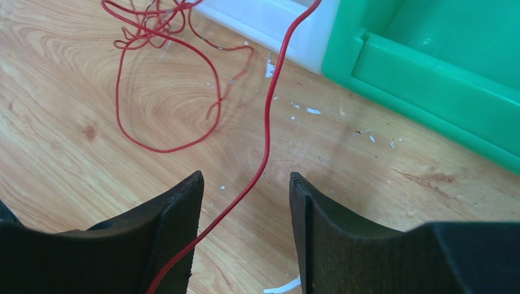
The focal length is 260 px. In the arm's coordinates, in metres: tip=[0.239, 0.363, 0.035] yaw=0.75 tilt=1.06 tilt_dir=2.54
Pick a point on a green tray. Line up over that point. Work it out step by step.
Green tray: pixel (439, 81)
Spot straight below the gripper: (262, 180)
Gap right in the image ≈ 0.091 m
Gap up in the image ≈ 0.038 m
Image right, in the arm's axes = (cos(yaw), sin(yaw)) = (cos(0.75), sin(0.75)) = (0.732, 0.682)
Image up, in the arm's axes = (-sin(yaw), cos(yaw)) = (-0.682, 0.732)
Move = gap right × image right + gap up × image up = 0.091 × (0.732, 0.682) + 0.038 × (-0.682, 0.732) = (0.041, 0.090) m
Goal = tip + move = (0.239, 0.363) + (0.041, 0.090) = (0.280, 0.453) m
Length of the move = √(0.041² + 0.090²) = 0.099 m
Lined up before the move (within 0.02 m)? 0.099 ≥ 0.02, so no
